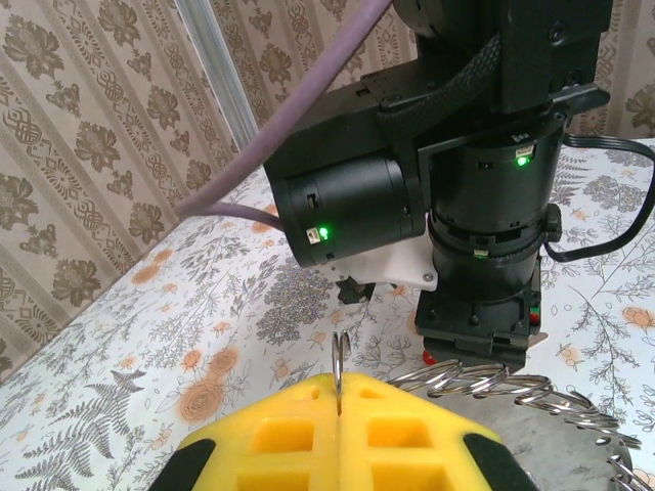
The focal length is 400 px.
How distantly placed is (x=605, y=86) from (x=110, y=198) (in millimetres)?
720

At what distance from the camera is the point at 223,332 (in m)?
0.427

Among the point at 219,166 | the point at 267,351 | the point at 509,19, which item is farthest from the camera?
the point at 219,166

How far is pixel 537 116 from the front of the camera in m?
0.150

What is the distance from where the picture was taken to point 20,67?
0.489 meters

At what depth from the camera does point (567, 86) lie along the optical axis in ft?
0.440

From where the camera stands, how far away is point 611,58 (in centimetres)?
51.0

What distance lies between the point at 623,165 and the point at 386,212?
457 mm

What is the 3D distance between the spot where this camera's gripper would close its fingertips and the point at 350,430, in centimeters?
2.8

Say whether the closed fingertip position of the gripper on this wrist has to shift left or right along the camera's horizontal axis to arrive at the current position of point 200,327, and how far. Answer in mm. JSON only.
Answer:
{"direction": "left", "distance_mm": 147}

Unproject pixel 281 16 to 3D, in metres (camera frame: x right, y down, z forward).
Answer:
(-0.081, -0.381, 0.657)

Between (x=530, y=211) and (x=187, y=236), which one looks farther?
(x=187, y=236)

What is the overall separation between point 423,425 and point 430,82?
4.98 inches

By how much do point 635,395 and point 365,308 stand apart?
21.9cm

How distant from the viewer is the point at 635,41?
1.608ft

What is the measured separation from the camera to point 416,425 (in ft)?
0.229

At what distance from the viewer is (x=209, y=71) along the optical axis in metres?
0.747

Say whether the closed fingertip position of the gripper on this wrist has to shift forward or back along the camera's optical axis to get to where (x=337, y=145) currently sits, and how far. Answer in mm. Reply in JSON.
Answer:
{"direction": "forward", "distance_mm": 61}

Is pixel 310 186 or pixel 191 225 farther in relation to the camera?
pixel 191 225

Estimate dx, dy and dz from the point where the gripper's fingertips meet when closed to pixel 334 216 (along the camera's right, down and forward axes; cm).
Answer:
(-0.1, -4.6, 6.8)

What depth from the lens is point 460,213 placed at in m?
0.182

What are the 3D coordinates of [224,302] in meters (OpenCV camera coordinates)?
(-0.125, 0.066, 0.467)

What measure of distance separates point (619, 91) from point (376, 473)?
2.138 ft

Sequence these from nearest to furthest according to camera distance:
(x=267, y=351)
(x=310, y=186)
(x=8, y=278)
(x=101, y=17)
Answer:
(x=310, y=186)
(x=267, y=351)
(x=8, y=278)
(x=101, y=17)

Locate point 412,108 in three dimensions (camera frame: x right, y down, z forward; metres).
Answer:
(0.029, -0.049, 0.142)

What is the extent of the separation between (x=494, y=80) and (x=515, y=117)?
0.093ft
